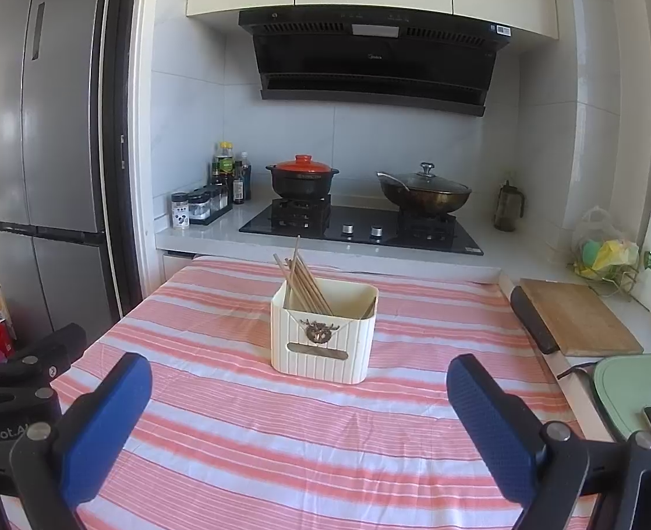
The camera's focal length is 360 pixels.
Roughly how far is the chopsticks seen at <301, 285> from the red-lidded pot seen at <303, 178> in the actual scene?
605 millimetres.
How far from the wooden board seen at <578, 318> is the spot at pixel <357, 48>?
1080 millimetres.
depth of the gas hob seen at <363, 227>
1182 millimetres.
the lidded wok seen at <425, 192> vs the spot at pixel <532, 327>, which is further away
The lidded wok seen at <425, 192>.
